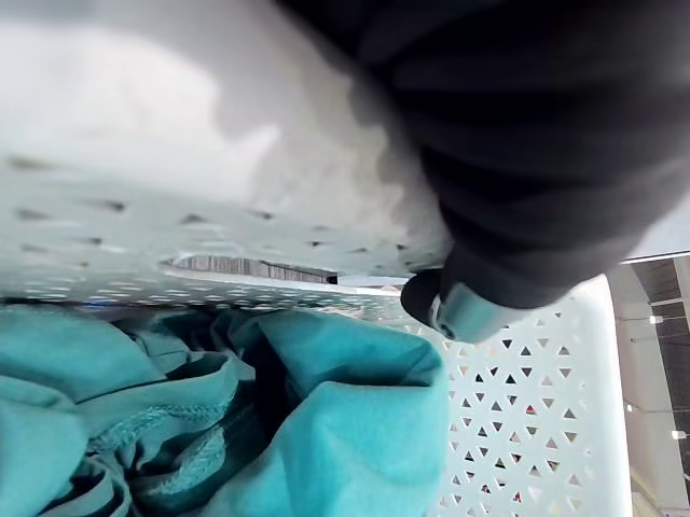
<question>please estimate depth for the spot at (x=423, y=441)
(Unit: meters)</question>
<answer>around 0.127 m</answer>
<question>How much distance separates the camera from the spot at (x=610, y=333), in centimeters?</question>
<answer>around 15.1 cm</answer>
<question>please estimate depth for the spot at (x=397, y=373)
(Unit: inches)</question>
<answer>around 5.8 in</answer>
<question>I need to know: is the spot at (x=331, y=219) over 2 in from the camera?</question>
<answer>yes</answer>
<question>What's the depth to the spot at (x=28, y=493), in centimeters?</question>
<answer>around 7.7 cm</answer>
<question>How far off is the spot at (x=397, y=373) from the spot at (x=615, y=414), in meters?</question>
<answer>around 0.100 m</answer>
